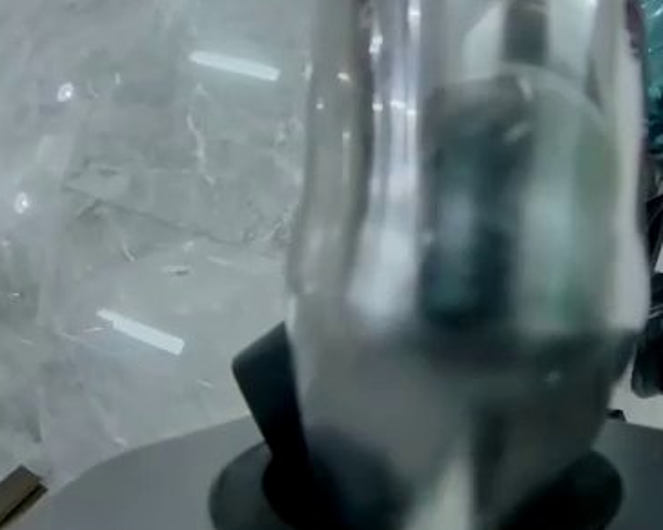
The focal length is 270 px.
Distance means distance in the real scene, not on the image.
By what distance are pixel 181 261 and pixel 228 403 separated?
0.579 ft

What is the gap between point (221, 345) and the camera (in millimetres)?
322

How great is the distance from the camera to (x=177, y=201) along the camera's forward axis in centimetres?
31.5

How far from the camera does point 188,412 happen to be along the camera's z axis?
324mm

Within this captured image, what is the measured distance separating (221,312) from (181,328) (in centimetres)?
5.6

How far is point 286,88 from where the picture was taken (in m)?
0.311

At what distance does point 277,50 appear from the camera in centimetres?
30.8

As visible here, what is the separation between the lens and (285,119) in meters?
0.312

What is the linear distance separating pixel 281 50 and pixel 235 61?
5.9 cm

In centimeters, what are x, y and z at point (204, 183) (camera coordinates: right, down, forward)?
(-14.9, -9.3, 31.4)

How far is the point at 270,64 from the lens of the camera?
309 millimetres

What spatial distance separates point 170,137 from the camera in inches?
12.25

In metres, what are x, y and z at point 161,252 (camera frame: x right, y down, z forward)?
(-0.201, -0.014, 0.316)

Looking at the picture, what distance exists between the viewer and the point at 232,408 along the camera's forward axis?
0.324 m

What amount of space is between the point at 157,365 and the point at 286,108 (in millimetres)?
346

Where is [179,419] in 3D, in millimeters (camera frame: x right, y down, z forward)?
(-203, 194, 324)

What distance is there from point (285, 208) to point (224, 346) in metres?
0.175

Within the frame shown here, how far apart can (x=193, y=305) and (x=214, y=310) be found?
0.082ft
